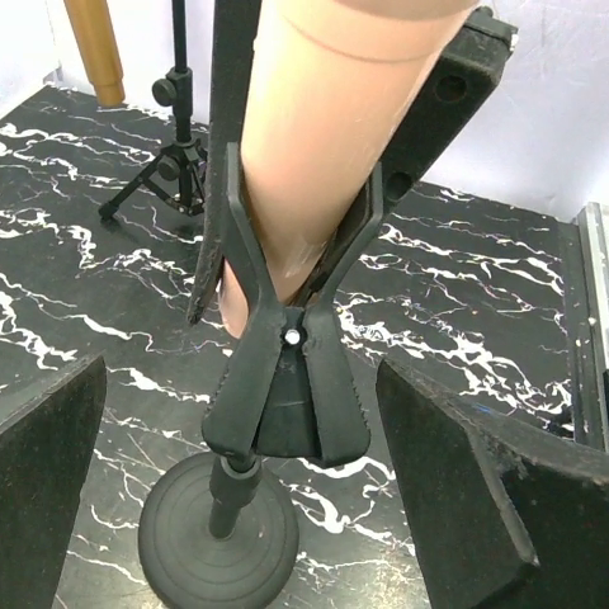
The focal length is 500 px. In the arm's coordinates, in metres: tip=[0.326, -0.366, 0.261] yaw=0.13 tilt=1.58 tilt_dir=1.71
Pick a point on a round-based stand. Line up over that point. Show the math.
Round-based stand: at (196, 570)
Going straight down, the gripper lands at: (240, 369)
Offset right in the image ~ -0.015 m
Offset up in the image ~ -0.001 m
Image right, in the arm's axes = (cos(yaw), sin(yaw)) = (cos(0.13), sin(0.13)) = (0.992, 0.130)
Image up, in the arm's axes = (-sin(yaw), cos(yaw)) = (-0.130, 0.992)
Move = offset right * image right + offset up * image up = -0.015 * (0.992, 0.130) + (-0.001) * (-0.130, 0.992) = (-0.015, -0.003) m
New position = tip + move = (0.326, -0.366) + (-0.015, -0.003) = (0.311, -0.369) m
Length of the move = sqrt((-0.015)**2 + (-0.003)**2) = 0.015 m
Lined up before moving (within 0.02 m)? 0.015 < 0.02, so yes
